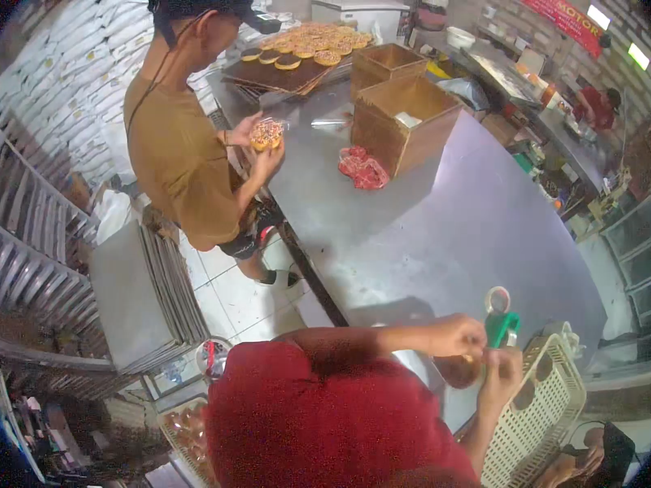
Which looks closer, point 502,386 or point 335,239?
point 502,386

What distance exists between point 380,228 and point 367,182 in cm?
15.7

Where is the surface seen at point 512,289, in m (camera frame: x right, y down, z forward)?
(0.626, 0.158, 0.661)

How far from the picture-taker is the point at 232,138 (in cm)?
68.1

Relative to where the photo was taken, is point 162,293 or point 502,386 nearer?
point 502,386

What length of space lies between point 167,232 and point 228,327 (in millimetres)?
756

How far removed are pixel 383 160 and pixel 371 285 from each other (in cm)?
38.5

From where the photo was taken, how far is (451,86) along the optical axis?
146.6cm

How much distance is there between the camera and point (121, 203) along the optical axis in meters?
1.27

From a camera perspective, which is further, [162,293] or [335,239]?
[162,293]

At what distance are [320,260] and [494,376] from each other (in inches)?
20.39

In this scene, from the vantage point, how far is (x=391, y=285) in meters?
0.66

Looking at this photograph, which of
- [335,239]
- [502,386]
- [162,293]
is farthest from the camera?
[162,293]

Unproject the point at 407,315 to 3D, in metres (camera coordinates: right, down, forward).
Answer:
(0.219, 0.194, 0.633)

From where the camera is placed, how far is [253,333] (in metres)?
1.39

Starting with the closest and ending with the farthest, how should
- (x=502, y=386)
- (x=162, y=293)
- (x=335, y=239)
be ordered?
(x=502, y=386) < (x=335, y=239) < (x=162, y=293)

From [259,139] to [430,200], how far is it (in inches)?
22.06

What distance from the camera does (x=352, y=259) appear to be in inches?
27.22

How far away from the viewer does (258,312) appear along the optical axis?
1.45 metres

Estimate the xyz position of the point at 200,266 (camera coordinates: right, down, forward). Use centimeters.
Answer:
(-83.4, 15.2, 153.0)

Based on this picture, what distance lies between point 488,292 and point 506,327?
0.14 meters

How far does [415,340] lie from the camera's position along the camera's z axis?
0.38 meters

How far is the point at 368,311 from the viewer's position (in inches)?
25.52
